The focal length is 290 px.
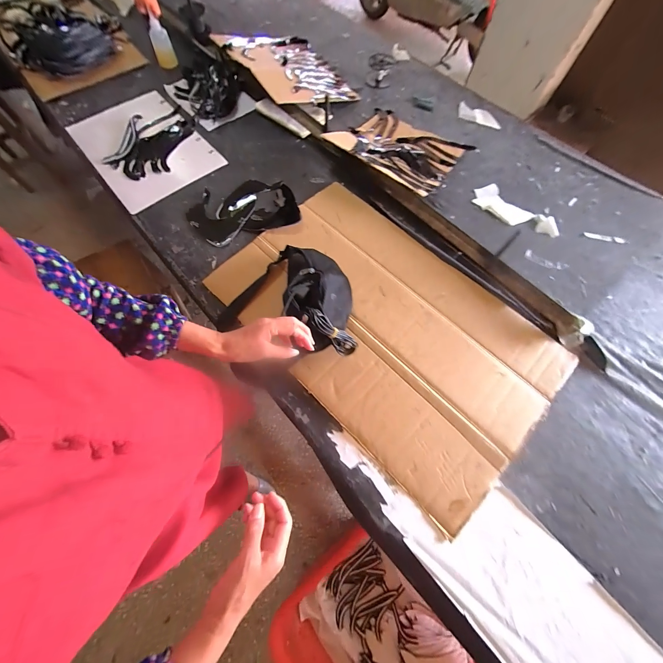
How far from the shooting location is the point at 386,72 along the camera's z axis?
3.597 feet

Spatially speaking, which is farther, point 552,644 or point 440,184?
point 440,184

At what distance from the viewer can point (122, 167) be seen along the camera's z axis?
3.051 feet

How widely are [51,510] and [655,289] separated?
4.036ft

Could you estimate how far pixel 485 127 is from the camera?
1.038 metres

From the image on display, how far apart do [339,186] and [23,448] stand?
0.881 metres

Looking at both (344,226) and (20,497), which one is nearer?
(20,497)

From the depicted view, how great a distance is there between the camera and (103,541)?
240 millimetres

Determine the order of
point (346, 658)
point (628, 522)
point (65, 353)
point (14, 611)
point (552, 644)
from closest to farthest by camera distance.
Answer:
1. point (14, 611)
2. point (65, 353)
3. point (552, 644)
4. point (628, 522)
5. point (346, 658)

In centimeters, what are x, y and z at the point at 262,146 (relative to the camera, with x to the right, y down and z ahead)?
(-22.6, -60.9, 94.4)

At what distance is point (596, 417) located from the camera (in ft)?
2.059

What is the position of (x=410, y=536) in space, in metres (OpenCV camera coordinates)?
(0.146, 0.381, 0.535)

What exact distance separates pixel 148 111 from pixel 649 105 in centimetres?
223.1

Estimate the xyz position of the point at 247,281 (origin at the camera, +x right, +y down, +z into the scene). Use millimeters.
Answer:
(-220, -130, 751)

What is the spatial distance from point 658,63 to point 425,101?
1186mm

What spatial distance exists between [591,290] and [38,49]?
83.16 inches

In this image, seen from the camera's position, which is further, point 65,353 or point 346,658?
point 346,658

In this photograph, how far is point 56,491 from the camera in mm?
214

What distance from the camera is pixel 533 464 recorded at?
0.587 meters

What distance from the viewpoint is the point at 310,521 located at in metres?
1.210

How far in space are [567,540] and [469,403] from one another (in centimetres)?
28.9

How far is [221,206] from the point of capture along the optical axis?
83.0 cm

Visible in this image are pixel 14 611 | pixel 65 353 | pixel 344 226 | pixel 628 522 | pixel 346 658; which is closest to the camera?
pixel 14 611
